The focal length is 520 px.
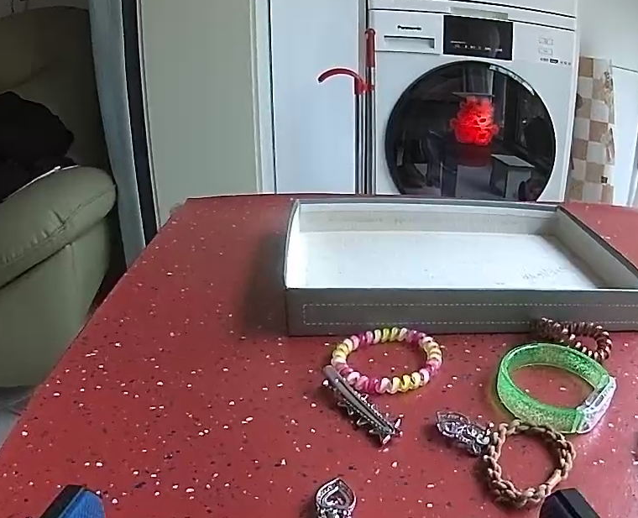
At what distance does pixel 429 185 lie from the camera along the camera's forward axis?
4.791 feet

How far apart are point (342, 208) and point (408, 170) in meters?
0.955

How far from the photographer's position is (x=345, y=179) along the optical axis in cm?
150.4

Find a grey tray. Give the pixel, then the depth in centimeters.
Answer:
(468,311), 34.8 centimeters

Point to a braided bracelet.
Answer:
[529,463]

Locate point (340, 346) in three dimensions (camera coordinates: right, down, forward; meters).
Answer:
(0.014, 0.055, 0.327)

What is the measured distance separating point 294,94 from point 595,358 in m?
1.246

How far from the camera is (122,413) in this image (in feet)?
0.939

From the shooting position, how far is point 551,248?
0.503 meters

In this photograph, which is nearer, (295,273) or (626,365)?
(626,365)

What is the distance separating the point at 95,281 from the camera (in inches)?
44.59

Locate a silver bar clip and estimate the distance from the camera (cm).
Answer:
(363, 406), 27.4 cm

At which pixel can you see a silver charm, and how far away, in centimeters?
(333, 510), 21.0 centimeters

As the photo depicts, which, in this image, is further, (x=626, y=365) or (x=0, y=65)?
(x=0, y=65)

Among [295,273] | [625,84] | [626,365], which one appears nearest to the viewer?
[626,365]

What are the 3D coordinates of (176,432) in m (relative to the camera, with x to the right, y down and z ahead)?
(-0.080, 0.095, 0.269)

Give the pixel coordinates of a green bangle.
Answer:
(556, 387)

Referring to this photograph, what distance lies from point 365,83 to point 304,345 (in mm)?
973

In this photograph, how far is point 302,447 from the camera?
255mm

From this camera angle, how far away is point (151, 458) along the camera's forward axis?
0.822 ft

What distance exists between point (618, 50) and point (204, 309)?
5.372 ft

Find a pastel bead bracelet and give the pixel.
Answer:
(386,352)

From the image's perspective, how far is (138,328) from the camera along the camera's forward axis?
14.86 inches
